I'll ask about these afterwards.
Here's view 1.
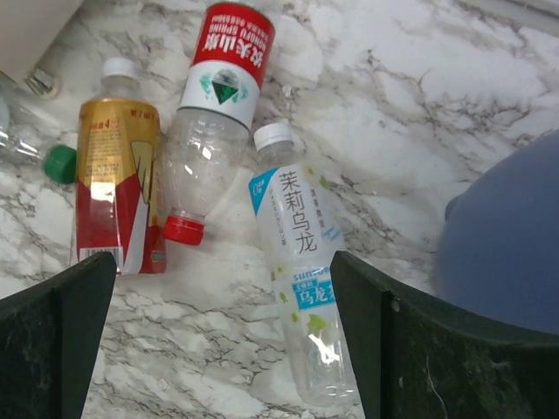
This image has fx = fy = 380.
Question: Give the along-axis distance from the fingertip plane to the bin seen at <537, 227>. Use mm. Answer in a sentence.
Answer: The approach-axis offset between the TCP and the bin seen at <537, 227> is 23 millimetres.

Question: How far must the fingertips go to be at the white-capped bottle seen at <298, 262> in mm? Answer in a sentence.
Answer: The separation between the fingertips and the white-capped bottle seen at <298, 262> measures 129 millimetres.

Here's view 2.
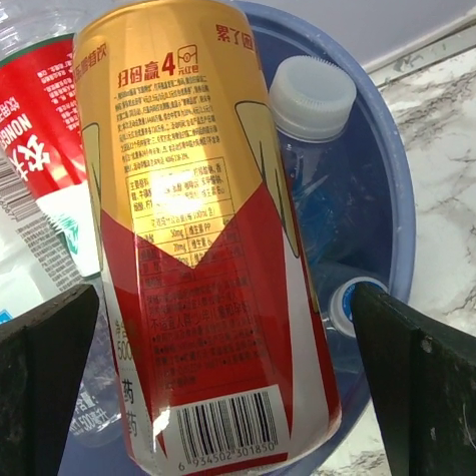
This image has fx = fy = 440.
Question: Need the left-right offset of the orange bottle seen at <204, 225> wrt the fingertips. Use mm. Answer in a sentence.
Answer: Relative to the jaws, the side-to-side position of the orange bottle seen at <204, 225> is 3 millimetres to the left.

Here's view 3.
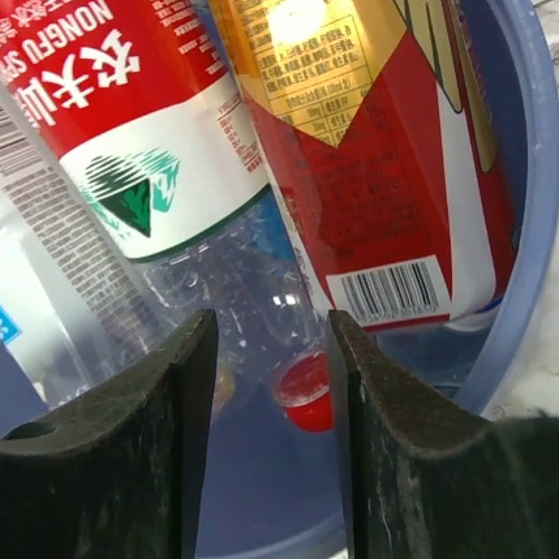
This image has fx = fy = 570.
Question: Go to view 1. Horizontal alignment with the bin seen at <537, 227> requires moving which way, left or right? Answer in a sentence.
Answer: In the photo, the bin seen at <537, 227> is found to the right of the gripper.

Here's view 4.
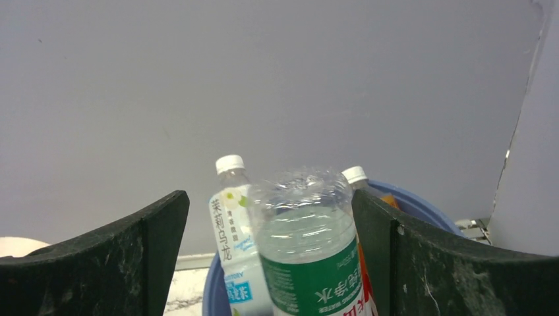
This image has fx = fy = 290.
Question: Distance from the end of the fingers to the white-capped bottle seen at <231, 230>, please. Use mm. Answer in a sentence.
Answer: The straight-line distance between the gripper tips and the white-capped bottle seen at <231, 230> is 138 millimetres.

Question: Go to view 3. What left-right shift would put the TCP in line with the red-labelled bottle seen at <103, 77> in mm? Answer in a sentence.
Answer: In the left-right direction, the red-labelled bottle seen at <103, 77> is displaced from the claw by 45 millimetres to the left.

